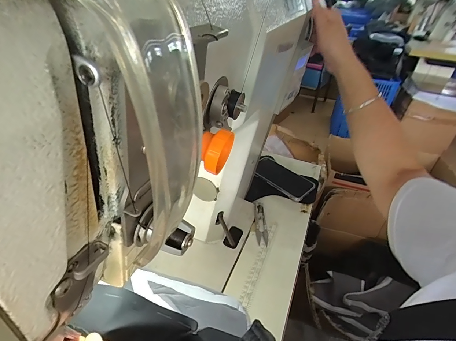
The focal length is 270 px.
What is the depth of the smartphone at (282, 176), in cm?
69.0
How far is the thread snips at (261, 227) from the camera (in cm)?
58.0
